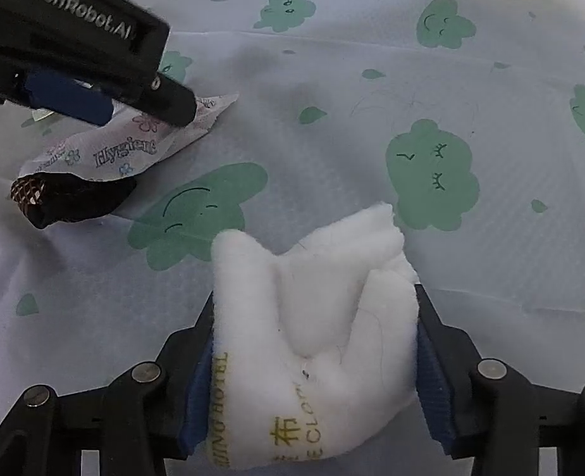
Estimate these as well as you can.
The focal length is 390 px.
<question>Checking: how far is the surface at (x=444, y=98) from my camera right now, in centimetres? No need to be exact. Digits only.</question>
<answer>19</answer>
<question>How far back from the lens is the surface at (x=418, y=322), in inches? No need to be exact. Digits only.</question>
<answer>4</answer>
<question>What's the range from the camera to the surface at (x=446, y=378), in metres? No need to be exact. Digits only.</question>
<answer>0.08</answer>
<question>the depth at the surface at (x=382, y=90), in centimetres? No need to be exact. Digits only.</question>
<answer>20</answer>
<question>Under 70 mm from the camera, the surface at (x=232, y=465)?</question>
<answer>No.</answer>
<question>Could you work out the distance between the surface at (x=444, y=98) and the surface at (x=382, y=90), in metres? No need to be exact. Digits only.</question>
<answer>0.04</answer>
